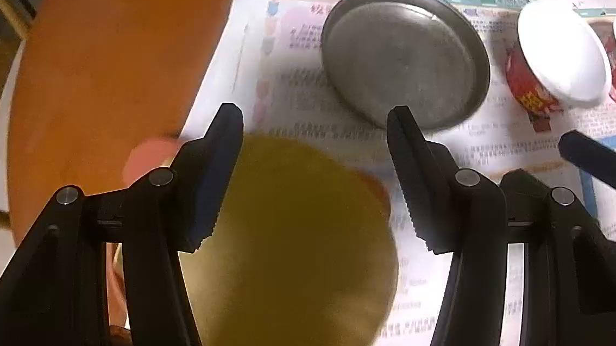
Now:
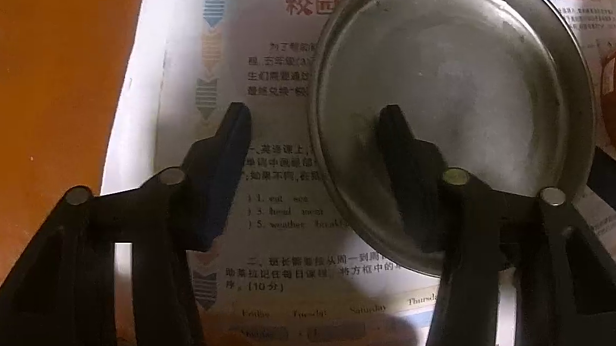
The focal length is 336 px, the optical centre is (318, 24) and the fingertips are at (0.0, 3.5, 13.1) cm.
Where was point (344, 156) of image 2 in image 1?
[338, 76]
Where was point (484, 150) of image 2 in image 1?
[421, 88]
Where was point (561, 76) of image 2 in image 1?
[471, 56]
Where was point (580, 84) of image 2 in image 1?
[483, 61]
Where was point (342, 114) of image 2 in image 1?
[337, 57]
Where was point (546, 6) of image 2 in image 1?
[460, 19]
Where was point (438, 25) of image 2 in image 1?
[392, 24]
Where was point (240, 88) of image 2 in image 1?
[286, 44]
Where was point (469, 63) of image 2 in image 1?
[410, 44]
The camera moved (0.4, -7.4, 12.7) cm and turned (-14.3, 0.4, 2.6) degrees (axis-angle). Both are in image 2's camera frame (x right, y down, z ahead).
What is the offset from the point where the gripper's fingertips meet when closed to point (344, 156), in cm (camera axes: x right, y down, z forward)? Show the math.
Same point in image 1: (338, 76)
Lens distortion: small
Without the rotation = (338, 76) rotated by (14.3, -0.4, -2.6) degrees = (336, -9)
Shift in y = -9 - 156 = -165 px
Pixels from centre = -9 - 24 = -33 px
Depth = (focal length * move down - pixels from centre * move ahead) / shift = (336 * (-7.4) - (-33) * 12.7) / (-165) = (-2486.4 - (-419.1)) / (-165) = -2067.3 / (-165) = 12.5 cm
Right of the camera ~ 1.0 cm
Down from the camera ~ 5.2 cm
Offset = (right, down, depth) - fingertips = (1.0, 5.2, 12.5) - (0.0, 3.5, 13.1) = (1.0, 1.7, -0.6) cm
Is that point where the fingertips would close? maybe
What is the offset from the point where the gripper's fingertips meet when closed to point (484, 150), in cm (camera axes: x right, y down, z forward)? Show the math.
Same point in image 1: (421, 88)
Lens distortion: too large to triangulate
Depth by eye ~ 12.6 cm
Right of the camera ~ 7.2 cm
Down from the camera ~ 5.5 cm
Offset = (right, down, depth) - fingertips = (7.2, 5.5, 12.6) - (0.0, 3.5, 13.1) = (7.2, 2.0, -0.5) cm
Is that point where the fingertips would close? no
